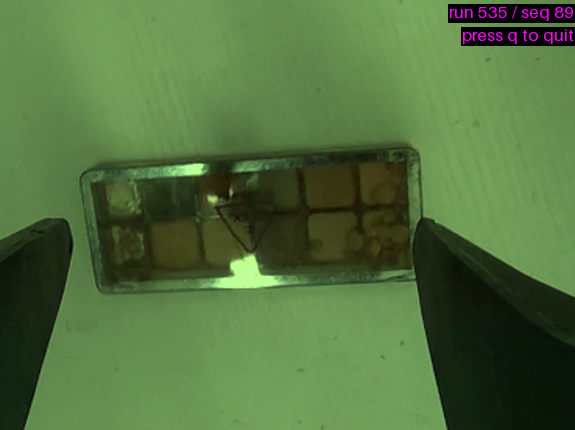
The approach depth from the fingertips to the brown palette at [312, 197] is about 5.6 centimeters.
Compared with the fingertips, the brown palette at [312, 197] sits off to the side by 2.4 centimeters right.
